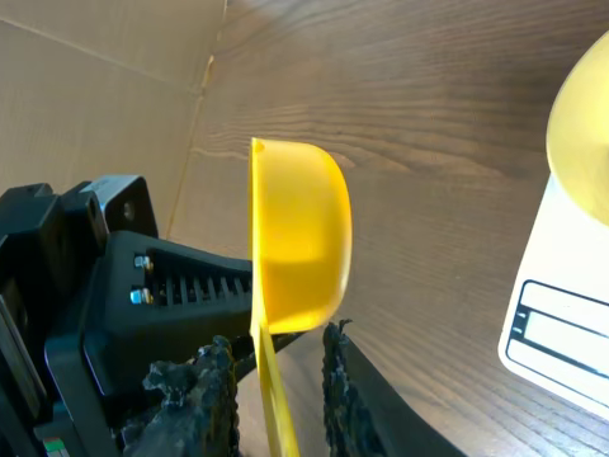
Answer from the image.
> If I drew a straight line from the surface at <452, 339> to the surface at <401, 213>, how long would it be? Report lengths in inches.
4.7 inches
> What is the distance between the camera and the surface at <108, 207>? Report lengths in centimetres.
15.2 centimetres
